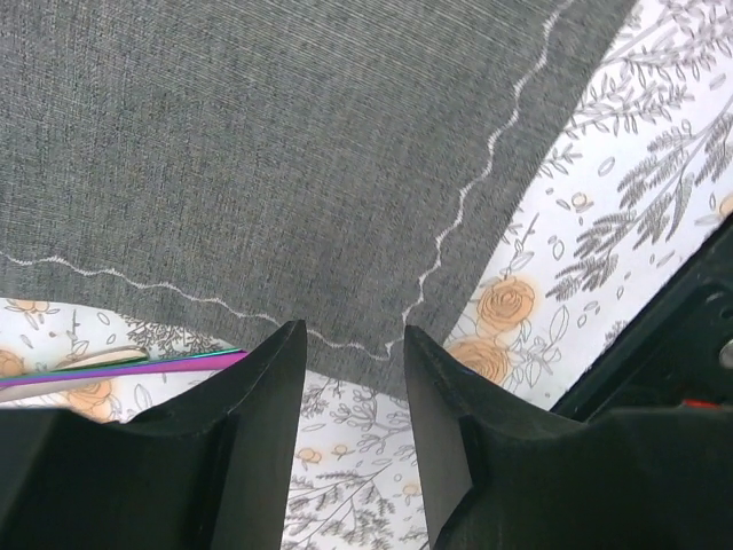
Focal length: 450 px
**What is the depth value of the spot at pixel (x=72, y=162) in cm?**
18.3 cm.

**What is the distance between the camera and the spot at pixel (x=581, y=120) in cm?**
17.5 cm.

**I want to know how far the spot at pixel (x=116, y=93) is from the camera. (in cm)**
17.0 cm.

